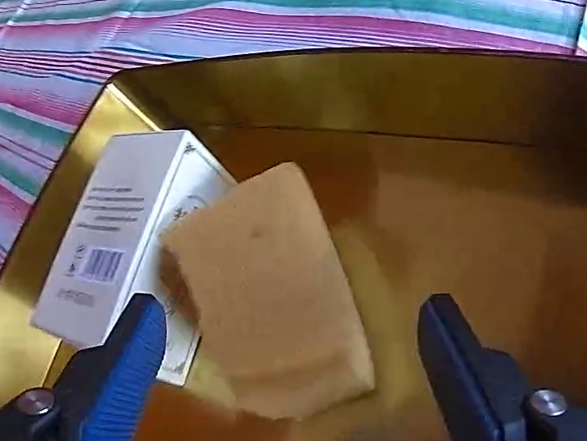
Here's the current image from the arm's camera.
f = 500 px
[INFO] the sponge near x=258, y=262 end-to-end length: 82 mm
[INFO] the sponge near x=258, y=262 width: 46 mm
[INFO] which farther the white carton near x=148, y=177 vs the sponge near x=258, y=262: the white carton
